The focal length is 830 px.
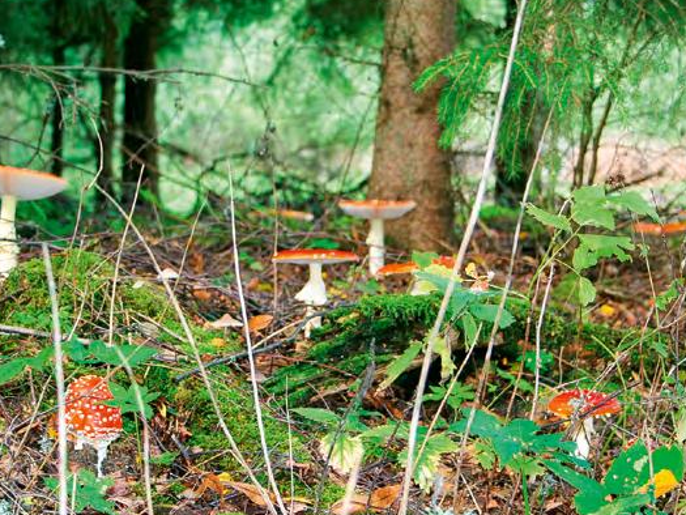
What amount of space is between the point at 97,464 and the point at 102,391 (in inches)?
12.8

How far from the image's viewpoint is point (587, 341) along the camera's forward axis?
3802 mm

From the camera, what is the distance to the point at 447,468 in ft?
9.66

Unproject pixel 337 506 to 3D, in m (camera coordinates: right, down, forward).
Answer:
(-0.02, 0.77, 2.57)

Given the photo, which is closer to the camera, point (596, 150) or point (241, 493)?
point (241, 493)

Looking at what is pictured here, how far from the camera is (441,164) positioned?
5.25 meters

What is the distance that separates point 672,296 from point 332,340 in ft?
4.52

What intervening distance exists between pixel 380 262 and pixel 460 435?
209 centimetres

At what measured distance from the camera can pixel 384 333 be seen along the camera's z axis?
3.49 metres

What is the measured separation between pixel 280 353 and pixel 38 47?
5.97 m

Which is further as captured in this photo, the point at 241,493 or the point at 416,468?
the point at 241,493

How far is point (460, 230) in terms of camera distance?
5.72 meters

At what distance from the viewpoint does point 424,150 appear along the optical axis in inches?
205

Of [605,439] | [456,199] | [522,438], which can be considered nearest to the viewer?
[522,438]

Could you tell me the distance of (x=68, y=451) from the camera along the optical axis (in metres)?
2.90

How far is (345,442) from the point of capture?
2.38 meters

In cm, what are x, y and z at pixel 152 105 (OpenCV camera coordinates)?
(-214, -171, 931)

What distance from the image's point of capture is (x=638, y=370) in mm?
3790

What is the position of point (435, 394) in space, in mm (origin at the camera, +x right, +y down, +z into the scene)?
(350, 515, 3120)

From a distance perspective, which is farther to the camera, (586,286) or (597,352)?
(597,352)

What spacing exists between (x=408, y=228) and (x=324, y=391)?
2196mm

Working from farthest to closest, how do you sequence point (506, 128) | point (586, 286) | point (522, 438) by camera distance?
1. point (506, 128)
2. point (586, 286)
3. point (522, 438)

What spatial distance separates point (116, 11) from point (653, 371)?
530 centimetres
